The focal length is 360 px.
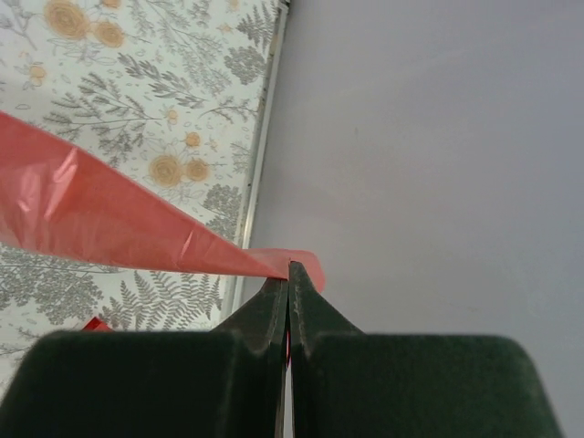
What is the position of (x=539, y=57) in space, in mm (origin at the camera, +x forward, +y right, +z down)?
(292, 204, -136)

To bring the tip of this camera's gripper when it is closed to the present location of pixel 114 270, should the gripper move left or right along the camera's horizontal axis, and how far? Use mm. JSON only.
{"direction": "left", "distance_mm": 199}

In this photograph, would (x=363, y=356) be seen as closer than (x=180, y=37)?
Yes

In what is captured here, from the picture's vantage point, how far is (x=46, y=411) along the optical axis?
0.097 ft

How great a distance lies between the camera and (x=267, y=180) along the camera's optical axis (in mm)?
544

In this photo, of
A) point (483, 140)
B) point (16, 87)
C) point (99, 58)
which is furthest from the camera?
point (99, 58)

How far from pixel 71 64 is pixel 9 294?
9.49 inches

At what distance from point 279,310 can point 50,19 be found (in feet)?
1.401

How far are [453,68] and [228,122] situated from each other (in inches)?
11.20

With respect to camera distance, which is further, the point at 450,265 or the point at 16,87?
the point at 16,87

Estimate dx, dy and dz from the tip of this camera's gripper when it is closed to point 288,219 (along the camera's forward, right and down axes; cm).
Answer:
(34.6, -0.4, -2.4)

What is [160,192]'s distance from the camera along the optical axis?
43.5 cm

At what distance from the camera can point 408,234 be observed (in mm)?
355

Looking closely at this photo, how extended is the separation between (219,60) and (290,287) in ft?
1.478

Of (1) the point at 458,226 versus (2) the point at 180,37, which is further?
(2) the point at 180,37

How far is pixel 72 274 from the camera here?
0.376 m

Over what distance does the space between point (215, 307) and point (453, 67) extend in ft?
1.302

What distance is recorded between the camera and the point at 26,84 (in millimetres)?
348

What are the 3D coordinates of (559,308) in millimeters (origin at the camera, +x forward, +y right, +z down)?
(253, 191, 61)

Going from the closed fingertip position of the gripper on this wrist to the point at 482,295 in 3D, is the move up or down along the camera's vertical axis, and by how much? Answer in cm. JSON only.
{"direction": "down", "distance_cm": 4.1}

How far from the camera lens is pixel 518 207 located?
285 millimetres

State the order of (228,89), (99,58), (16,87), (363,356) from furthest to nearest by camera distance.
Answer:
(228,89), (99,58), (16,87), (363,356)

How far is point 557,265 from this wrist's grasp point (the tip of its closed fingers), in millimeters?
224

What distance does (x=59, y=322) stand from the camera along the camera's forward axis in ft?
1.211

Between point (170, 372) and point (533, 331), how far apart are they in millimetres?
305

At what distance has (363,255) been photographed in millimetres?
391

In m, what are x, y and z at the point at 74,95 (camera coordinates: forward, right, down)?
(0.374, -0.230, -0.135)
